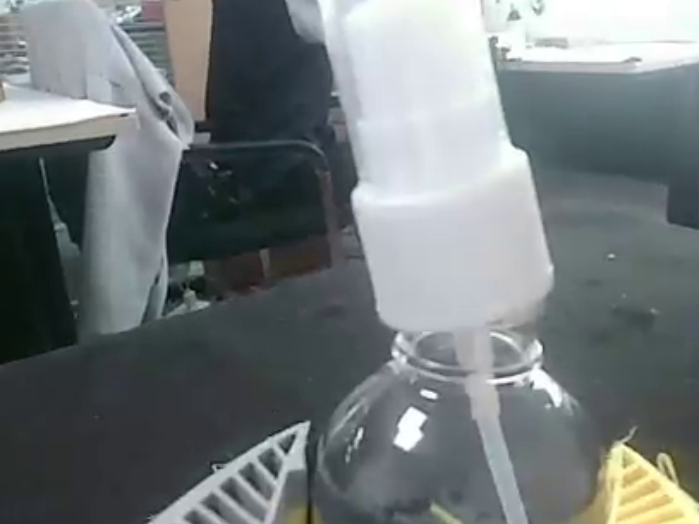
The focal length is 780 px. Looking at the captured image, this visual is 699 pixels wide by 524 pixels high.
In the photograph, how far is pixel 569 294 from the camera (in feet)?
1.308

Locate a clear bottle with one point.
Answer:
[449,468]

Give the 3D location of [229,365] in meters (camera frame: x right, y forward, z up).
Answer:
(-0.053, 0.350, -0.046)

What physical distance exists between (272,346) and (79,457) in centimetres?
10.4

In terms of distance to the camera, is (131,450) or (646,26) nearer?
(131,450)

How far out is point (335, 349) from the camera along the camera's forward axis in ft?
1.175

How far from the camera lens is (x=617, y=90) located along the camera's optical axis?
6.983 feet

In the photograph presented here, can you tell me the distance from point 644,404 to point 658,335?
6.5 cm

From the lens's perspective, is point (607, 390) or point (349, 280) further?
point (349, 280)

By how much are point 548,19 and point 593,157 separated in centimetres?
66.2

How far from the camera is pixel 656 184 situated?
2110 millimetres

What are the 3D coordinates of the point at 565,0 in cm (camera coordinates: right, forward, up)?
(71.9, 259.1, 86.5)

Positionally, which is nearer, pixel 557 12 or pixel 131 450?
pixel 131 450

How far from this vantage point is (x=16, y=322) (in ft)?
4.008

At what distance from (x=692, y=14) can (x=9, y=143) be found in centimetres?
193.9

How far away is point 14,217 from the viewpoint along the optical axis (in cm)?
117.2

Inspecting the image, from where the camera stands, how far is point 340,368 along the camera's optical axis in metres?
0.338

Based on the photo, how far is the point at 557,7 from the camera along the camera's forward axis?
8.598 ft
